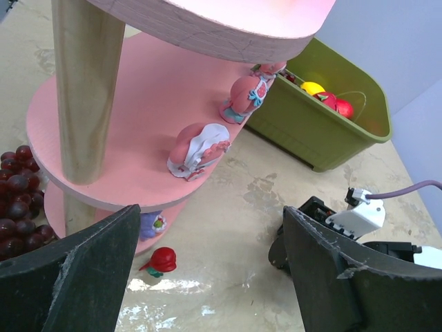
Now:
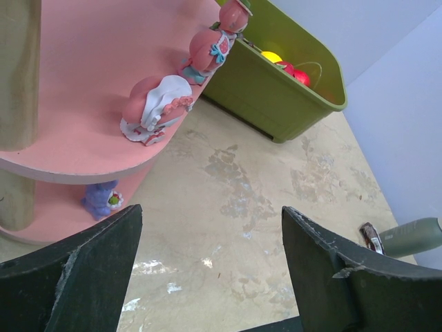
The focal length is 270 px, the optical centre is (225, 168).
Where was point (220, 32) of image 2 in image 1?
[259, 77]
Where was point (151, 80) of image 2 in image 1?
[195, 127]
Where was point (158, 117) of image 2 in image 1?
[198, 160]
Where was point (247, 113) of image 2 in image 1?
[287, 143]
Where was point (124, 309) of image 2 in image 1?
[161, 326]
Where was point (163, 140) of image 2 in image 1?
[203, 176]
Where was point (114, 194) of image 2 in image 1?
[159, 218]
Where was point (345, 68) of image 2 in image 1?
[394, 94]
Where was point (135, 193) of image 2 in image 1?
[177, 217]
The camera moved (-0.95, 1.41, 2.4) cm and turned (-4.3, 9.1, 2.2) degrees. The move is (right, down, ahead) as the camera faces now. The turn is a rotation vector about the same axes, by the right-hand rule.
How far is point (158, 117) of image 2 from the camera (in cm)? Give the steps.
Same point in image 1: (198, 160)
Lens distortion: small
Corrected for the turn = (198, 160) rotated by (4.3, -9.1, -2.2) degrees = (153, 141)
Disparity in y = 141 - 117 = 24 px
Pixels from centre = 141 - 168 = -27 px
Depth = (focal length * move down - pixels from centre * move ahead) / disparity = (270 * 1.41 - (-27) * 2.4) / 24 = (380.7 - (-64.8)) / 24 = 445.5 / 24 = 18.6 cm
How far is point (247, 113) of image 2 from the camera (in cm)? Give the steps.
Same point in image 1: (287, 143)
Lens distortion: small
Corrected for the turn = (287, 143) rotated by (4.3, -9.1, -2.2) degrees = (242, 122)
Disparity in y = 122 - 113 = 9 px, too small to triangulate
Depth by eye ~ 59.7 cm
